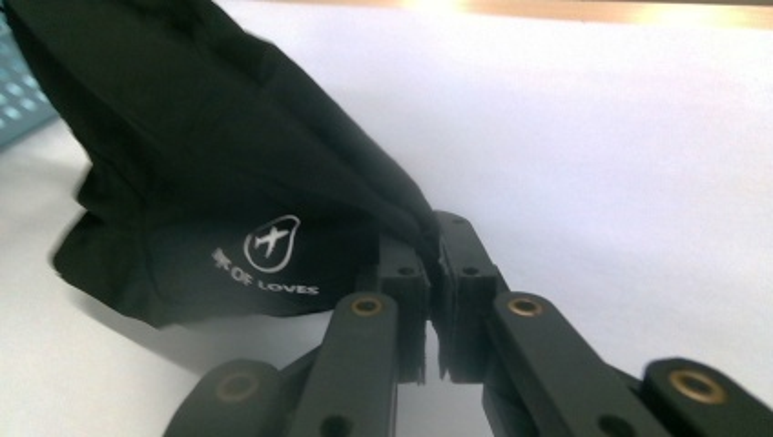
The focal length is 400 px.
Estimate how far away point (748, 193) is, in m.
0.208
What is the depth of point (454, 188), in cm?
24.6
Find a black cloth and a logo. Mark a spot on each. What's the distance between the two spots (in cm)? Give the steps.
Black cloth: pixel (243, 193), depth: about 13.8 cm
Logo: pixel (268, 241), depth: about 14.1 cm
Offset across the image: about 1.9 cm
Depth offset = 14.1 - 13.8 = 0.3 cm
Total distance = sqrt(offset across the image^2 + depth offset^2) = sqrt(1.9^2 + 0.3^2) = 1.9 cm
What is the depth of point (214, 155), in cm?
13.5
